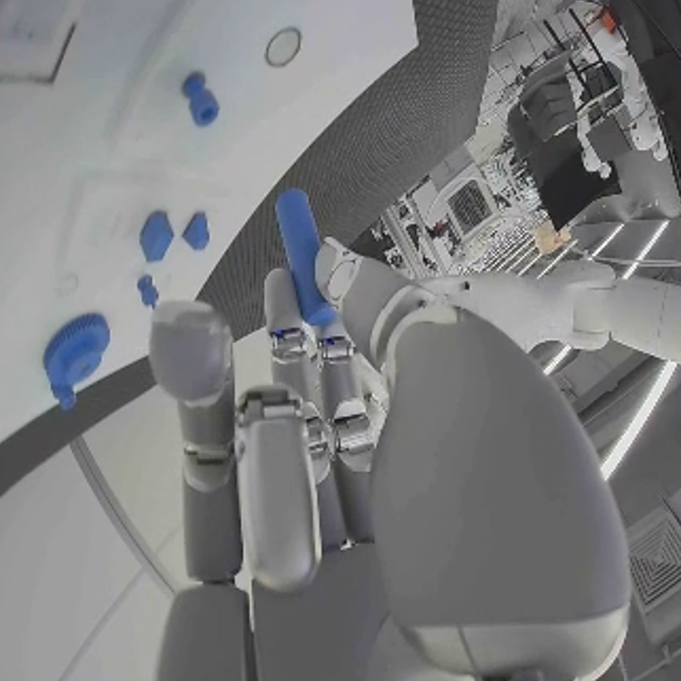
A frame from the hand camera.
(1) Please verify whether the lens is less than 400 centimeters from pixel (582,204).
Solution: yes
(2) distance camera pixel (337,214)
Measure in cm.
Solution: The depth is 44.4 centimeters.
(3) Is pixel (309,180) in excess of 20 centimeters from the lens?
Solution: yes
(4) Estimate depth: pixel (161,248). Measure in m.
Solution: Close to 0.172 meters.
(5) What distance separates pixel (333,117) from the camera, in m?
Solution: 0.222 meters, roughly.
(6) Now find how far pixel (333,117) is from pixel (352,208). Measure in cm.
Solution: Around 24.5 centimeters.
